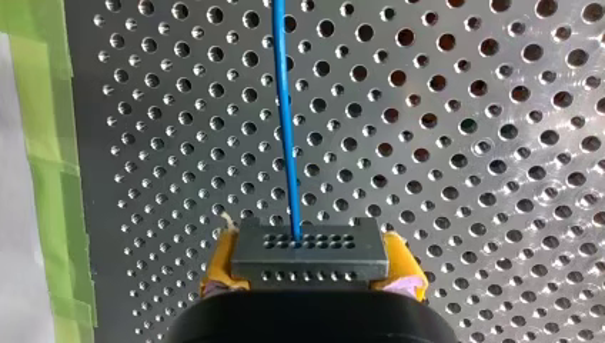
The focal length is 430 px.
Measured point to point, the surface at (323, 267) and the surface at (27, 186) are 29.1 cm apart.
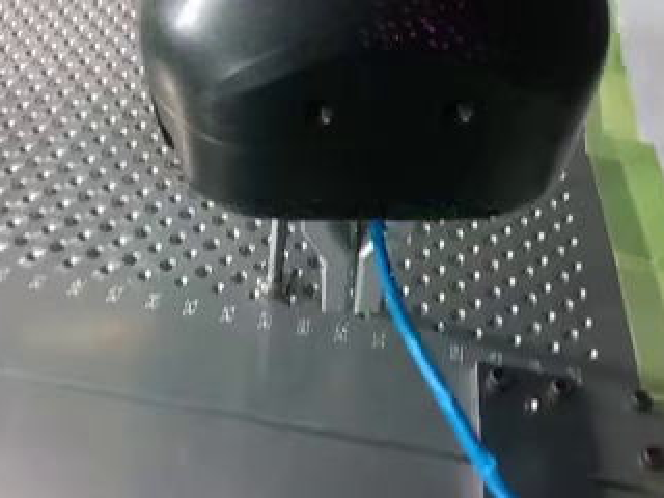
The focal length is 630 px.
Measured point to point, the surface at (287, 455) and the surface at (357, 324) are 8.1 cm apart.
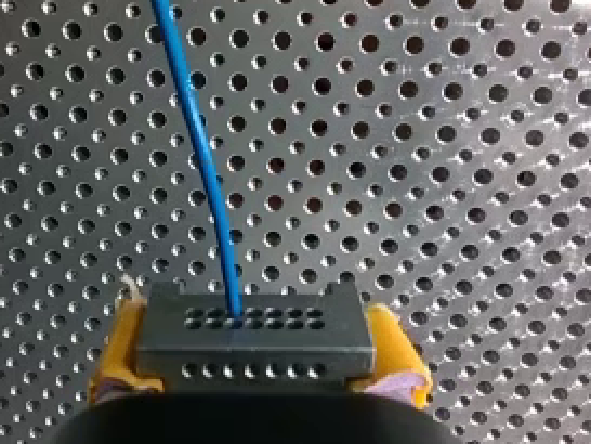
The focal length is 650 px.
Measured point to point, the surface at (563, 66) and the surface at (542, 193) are 6.1 cm apart.
